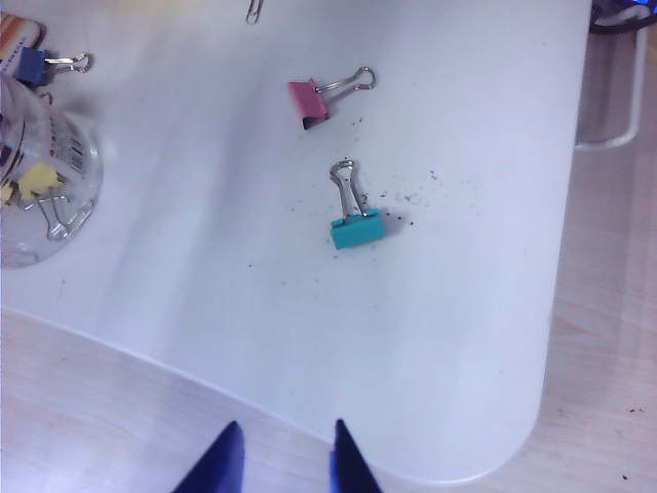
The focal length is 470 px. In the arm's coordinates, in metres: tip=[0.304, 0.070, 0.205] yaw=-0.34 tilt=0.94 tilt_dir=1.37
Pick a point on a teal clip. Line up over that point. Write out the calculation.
Teal clip: at (359, 228)
Going straight down, the gripper lands at: (370, 428)
Error right in the image ≈ -0.001 m
Error up in the image ≈ 0.091 m
Image right, in the arm's axes = (cos(yaw), sin(yaw)) = (cos(-0.34), sin(-0.34)) = (0.943, -0.333)
Image up, in the arm's axes = (-sin(yaw), cos(yaw)) = (0.333, 0.943)
Move = error right × image right + error up × image up = -0.001 × (0.943, -0.333) + 0.091 × (0.333, 0.943) = (0.029, 0.086) m
New position = tip + move = (0.304, 0.070) + (0.029, 0.086) = (0.333, 0.156) m
Length of the move = √(0.029² + 0.086²) = 0.091 m
Already lined up (within 0.02 m)? 0.091 ≥ 0.02, so no
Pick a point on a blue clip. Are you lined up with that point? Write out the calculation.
Blue clip: at (33, 66)
Going straight down, the gripper lands at: (370, 428)
Error right in the image ≈ -0.218 m
Error up in the image ≈ 0.219 m
Image right, in the arm's axes = (cos(yaw), sin(yaw)) = (cos(-0.34), sin(-0.34)) = (0.943, -0.333)
Image up, in the arm's axes = (-sin(yaw), cos(yaw)) = (0.333, 0.943)
Move = error right × image right + error up × image up = -0.218 × (0.943, -0.333) + 0.219 × (0.333, 0.943) = (-0.133, 0.279) m
New position = tip + move = (0.304, 0.070) + (-0.133, 0.279) = (0.171, 0.349) m
Length of the move = √((-0.133)² + 0.279²) = 0.309 m
Lined up (within 0.02 m)? 0.309 ≥ 0.02, so no
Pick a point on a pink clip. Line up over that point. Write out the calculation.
Pink clip: at (306, 95)
Going straight down, the gripper lands at: (370, 428)
Error right in the image ≈ -0.032 m
Error up in the image ≈ 0.173 m
Image right, in the arm's axes = (cos(yaw), sin(yaw)) = (cos(-0.34), sin(-0.34)) = (0.943, -0.333)
Image up, in the arm's axes = (-sin(yaw), cos(yaw)) = (0.333, 0.943)
Move = error right × image right + error up × image up = -0.032 × (0.943, -0.333) + 0.173 × (0.333, 0.943) = (0.027, 0.174) m
New position = tip + move = (0.304, 0.070) + (0.027, 0.174) = (0.331, 0.244) m
Length of the move = √(0.027² + 0.174²) = 0.176 m
Already lined up (within 0.02 m)? 0.176 ≥ 0.02, so no
